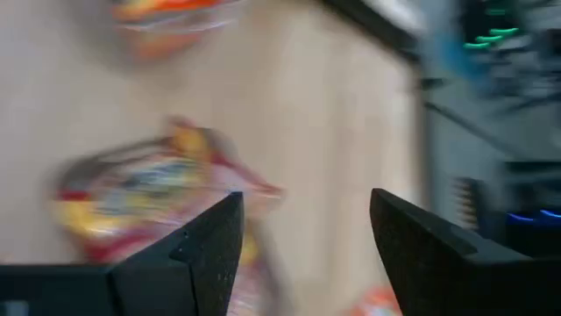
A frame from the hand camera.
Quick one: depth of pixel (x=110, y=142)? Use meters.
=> ~0.289 meters.
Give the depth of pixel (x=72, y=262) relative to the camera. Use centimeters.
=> ~24.8 centimeters.
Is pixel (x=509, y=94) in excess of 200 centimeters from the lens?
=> Yes.
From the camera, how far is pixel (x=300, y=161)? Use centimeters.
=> ~40.5 centimeters.
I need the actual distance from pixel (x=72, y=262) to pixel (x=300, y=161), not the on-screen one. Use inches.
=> ~10.9 inches.
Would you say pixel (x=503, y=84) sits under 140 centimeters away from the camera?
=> No.
